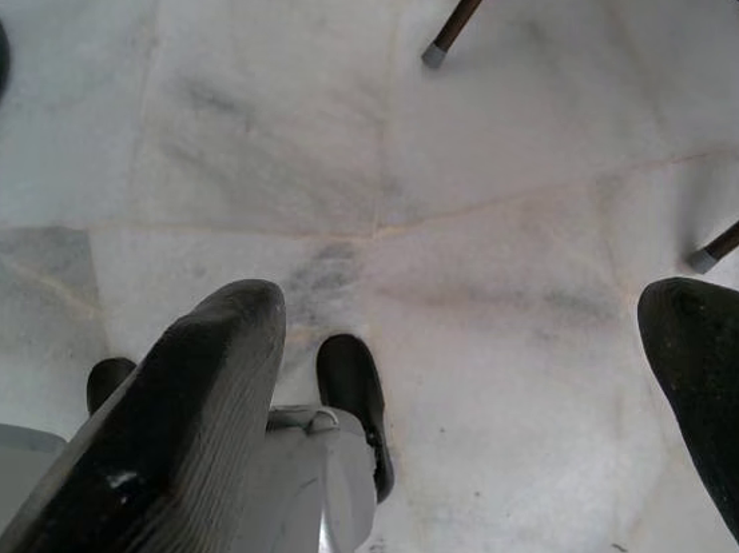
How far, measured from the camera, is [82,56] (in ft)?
2.356

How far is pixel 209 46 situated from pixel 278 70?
0.100 m

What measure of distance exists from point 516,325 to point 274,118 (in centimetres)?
40.7

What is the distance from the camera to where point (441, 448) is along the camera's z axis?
0.662 meters

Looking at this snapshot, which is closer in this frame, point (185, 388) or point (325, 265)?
point (185, 388)

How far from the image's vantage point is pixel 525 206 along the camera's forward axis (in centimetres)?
67.6

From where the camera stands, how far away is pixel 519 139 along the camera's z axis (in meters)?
0.681

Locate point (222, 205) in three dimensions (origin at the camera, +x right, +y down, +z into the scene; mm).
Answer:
(-190, -92, 695)

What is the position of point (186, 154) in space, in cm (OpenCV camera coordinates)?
(-24.0, -16.0, 70.2)

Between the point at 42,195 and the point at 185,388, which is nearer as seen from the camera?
the point at 185,388

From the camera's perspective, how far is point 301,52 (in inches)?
27.68

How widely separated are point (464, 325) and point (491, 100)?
0.953 ft

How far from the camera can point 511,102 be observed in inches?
26.95

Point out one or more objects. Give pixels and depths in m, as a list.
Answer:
- marble floor (515, 209): 0.676 m

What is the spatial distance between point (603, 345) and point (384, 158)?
1.182ft

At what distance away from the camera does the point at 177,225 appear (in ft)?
2.284

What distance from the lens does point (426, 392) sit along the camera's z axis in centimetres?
66.7
